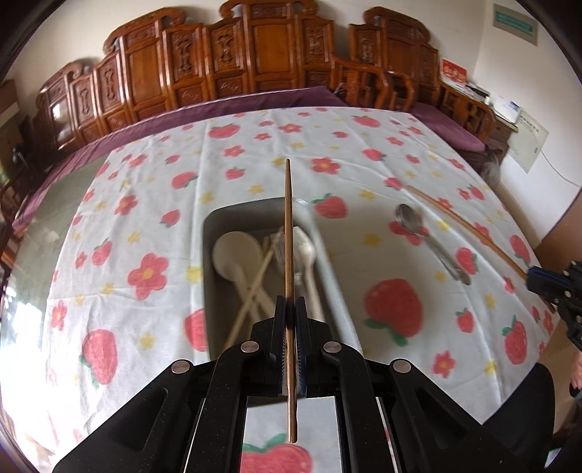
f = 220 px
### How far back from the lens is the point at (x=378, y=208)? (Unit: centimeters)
32.9

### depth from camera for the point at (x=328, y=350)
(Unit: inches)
3.0

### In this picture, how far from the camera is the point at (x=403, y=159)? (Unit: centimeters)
42.0

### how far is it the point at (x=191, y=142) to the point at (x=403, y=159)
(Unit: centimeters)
48.8

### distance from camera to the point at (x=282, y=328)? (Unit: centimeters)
9.2

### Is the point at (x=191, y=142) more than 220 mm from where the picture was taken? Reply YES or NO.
YES

